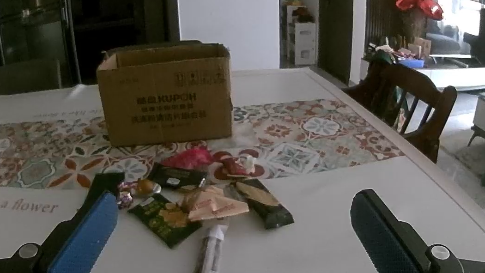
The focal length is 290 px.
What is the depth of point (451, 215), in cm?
28.1
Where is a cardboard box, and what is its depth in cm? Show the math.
Position in the image: (166, 93)
Endpoints: (100, 98), (230, 88)
Size in the image = √((230 - 100)² + (98 - 88)²) = 130 px
Physical size ≈ 22.7 cm
Distance from the camera = focal length · physical size / size in the image = 290 · 22.7 / 130 = 50.6 cm
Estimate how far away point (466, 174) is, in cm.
135.3
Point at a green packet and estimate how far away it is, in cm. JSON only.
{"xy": [164, 218], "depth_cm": 31.7}
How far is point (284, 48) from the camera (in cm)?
392.5
